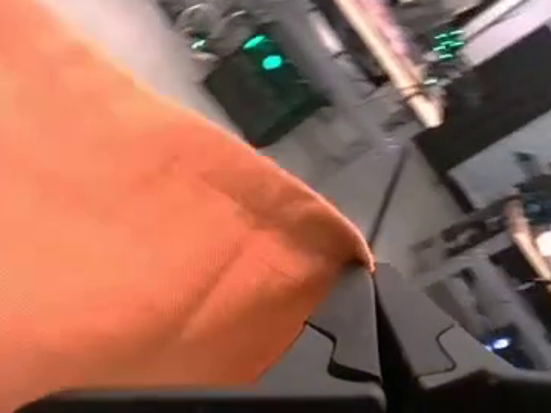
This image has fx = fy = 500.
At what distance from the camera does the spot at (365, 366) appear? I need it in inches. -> 2.4 in
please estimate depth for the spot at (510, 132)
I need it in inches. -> 174.3 in
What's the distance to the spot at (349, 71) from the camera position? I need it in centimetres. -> 296.6 cm
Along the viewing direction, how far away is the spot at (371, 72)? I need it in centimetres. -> 294.9 cm
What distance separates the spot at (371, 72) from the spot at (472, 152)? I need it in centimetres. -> 210.2 cm
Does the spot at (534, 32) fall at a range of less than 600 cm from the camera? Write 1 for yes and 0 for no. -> 1
